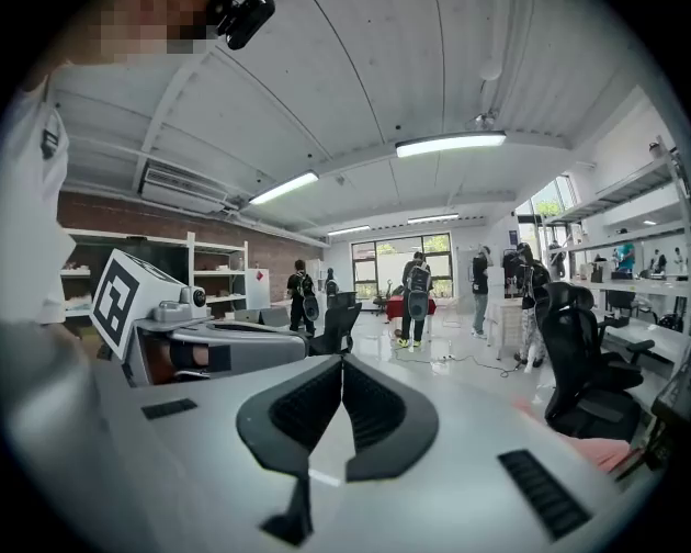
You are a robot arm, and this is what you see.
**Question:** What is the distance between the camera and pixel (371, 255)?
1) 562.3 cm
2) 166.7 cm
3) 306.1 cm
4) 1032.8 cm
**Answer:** 1

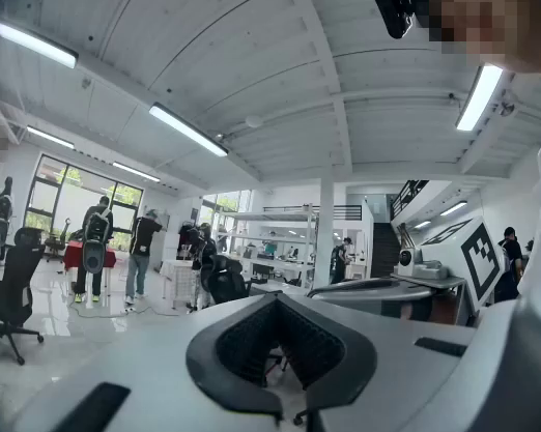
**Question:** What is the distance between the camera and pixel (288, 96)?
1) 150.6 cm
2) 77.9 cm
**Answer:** 1

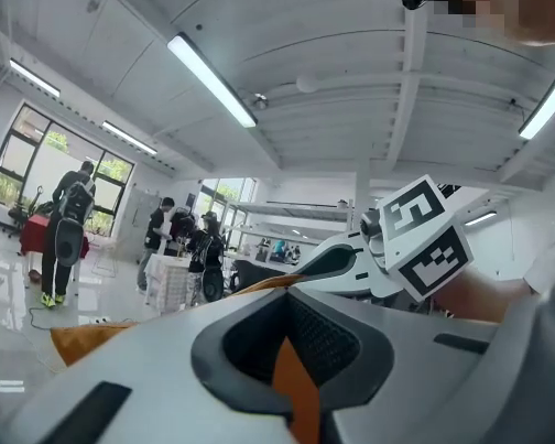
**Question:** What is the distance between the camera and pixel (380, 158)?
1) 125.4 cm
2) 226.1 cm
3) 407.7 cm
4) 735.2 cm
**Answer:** 2

